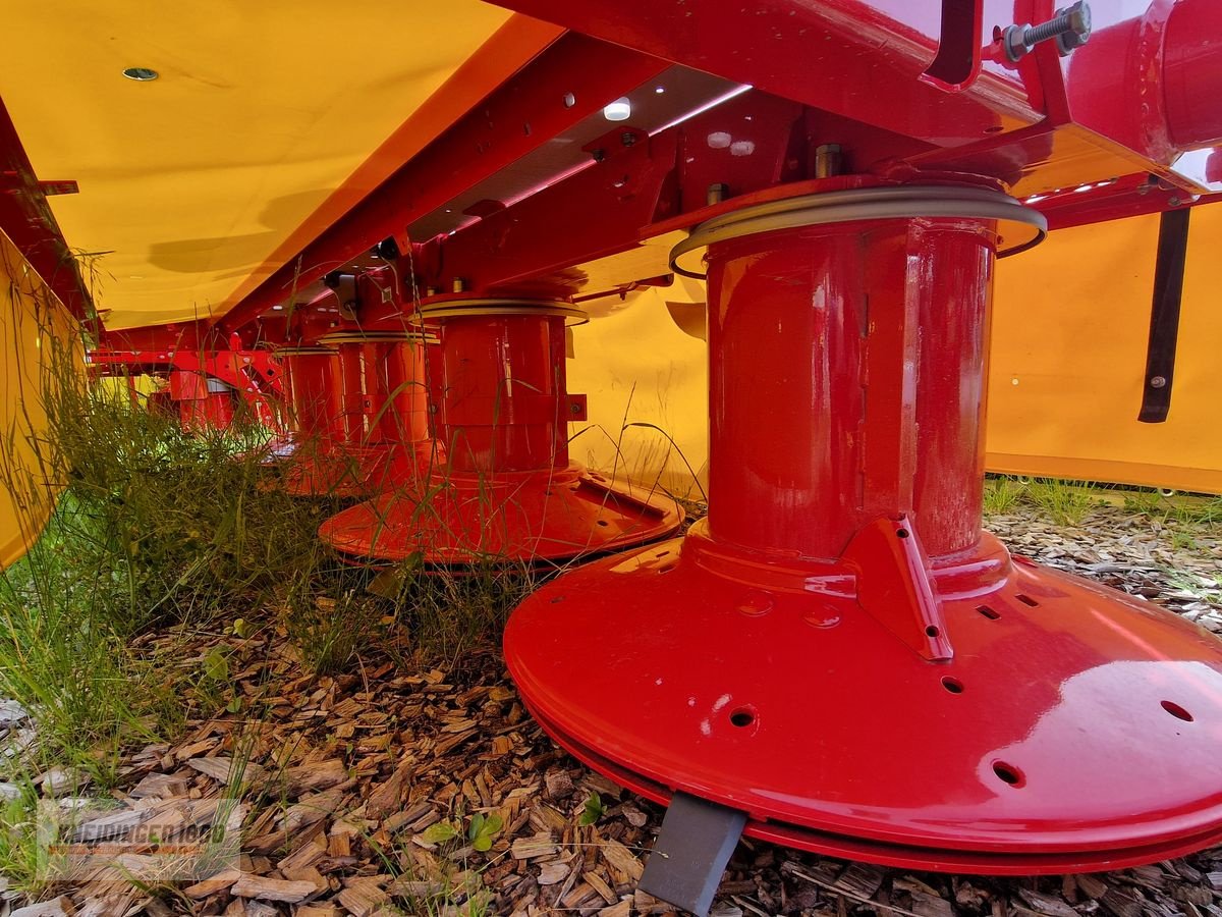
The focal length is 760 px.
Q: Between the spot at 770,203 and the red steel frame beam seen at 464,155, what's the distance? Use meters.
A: Close to 0.792 meters.
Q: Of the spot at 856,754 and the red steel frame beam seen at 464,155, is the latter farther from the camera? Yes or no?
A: Yes
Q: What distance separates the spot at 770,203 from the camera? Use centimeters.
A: That's 140.9 centimeters.
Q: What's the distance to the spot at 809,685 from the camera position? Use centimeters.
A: The camera is 126.1 centimeters from the spot at 809,685.
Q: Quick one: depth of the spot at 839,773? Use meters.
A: 1.103 meters.
